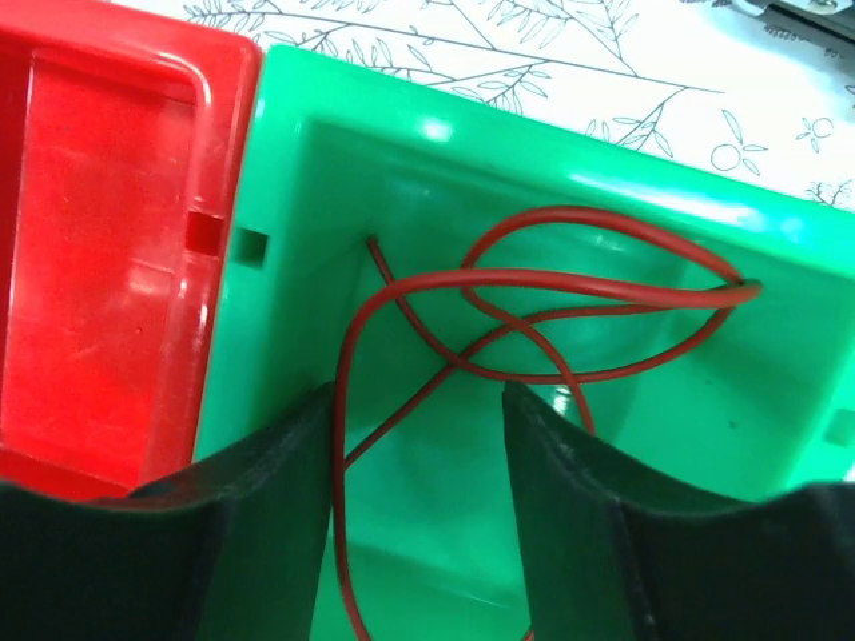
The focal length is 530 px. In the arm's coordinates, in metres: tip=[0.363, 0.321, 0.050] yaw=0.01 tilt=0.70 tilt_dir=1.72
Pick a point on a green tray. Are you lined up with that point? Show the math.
Green tray: pixel (405, 134)
Spot straight below the gripper: (433, 369)
Offset right in the image ≈ 0.004 m
Offset up in the image ≈ 0.061 m
Image right, in the arm's axes = (cos(yaw), sin(yaw)) = (cos(0.01), sin(0.01)) = (1.000, 0.010)
Image up, in the arm's axes = (-sin(yaw), cos(yaw)) = (-0.010, 1.000)
Move = offset right * image right + offset up * image up = 0.004 * (1.000, 0.010) + 0.061 * (-0.010, 1.000) = (0.003, 0.061) m
New position = tip + move = (0.363, 0.321) + (0.003, 0.061) = (0.366, 0.382) m
Length of the move = sqrt(0.003^2 + 0.061^2) = 0.061 m
Lined up (within 0.02 m)? 0.061 >= 0.02, so no
